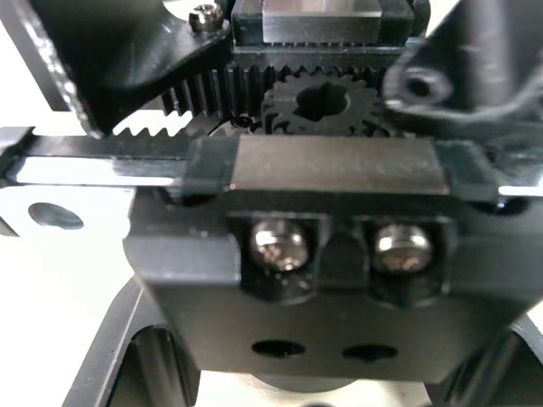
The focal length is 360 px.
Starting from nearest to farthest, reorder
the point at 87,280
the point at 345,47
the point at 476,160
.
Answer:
the point at 476,160 < the point at 345,47 < the point at 87,280

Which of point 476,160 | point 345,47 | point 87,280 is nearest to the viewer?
point 476,160

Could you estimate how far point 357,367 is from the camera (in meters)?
0.055

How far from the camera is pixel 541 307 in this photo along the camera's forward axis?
2.94 inches

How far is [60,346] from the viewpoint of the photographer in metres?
0.086

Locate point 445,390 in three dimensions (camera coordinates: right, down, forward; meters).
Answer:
(0.035, 0.038, 0.071)

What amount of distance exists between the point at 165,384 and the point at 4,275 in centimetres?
6.8

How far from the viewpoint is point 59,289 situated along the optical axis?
9.8 centimetres

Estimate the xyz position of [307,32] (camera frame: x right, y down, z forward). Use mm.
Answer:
(6, -30, 60)

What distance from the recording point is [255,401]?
0.076 metres

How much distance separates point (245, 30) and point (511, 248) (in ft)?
0.170

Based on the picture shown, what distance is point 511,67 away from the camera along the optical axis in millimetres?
33

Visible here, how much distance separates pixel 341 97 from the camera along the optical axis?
6.3 centimetres

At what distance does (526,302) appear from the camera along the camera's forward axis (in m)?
0.038

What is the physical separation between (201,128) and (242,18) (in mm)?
19

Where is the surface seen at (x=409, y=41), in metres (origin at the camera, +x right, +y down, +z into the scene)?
(0.026, -0.031, 0.066)

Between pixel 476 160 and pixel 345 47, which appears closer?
pixel 476 160

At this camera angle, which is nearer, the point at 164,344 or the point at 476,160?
the point at 476,160

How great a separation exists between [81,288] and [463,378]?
9.5cm

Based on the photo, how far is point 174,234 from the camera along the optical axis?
41 millimetres

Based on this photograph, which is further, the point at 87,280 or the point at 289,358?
the point at 87,280
